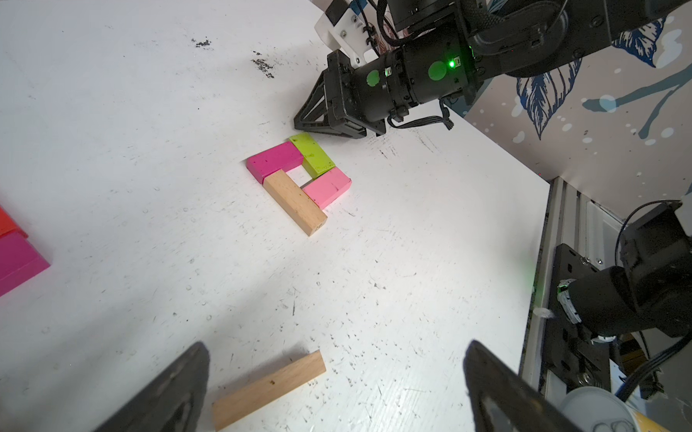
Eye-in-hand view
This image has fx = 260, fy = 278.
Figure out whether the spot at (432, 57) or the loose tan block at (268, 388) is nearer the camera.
the loose tan block at (268, 388)
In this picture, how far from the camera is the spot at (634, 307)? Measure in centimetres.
~28.5 centimetres
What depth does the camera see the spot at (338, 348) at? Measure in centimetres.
~22.7 centimetres
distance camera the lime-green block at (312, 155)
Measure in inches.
~12.4 inches
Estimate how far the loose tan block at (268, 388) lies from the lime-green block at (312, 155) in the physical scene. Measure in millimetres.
~226 millimetres
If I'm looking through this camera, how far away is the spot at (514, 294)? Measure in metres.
~0.335 metres
